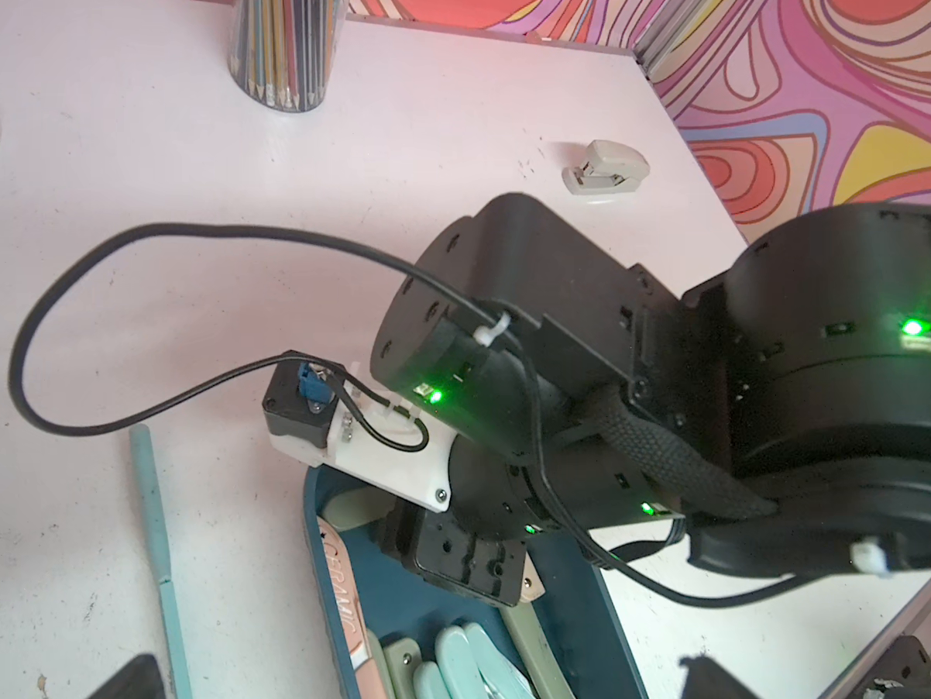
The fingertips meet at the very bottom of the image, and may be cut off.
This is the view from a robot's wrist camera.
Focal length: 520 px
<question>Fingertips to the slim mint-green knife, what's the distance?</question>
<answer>~22.4 cm</answer>
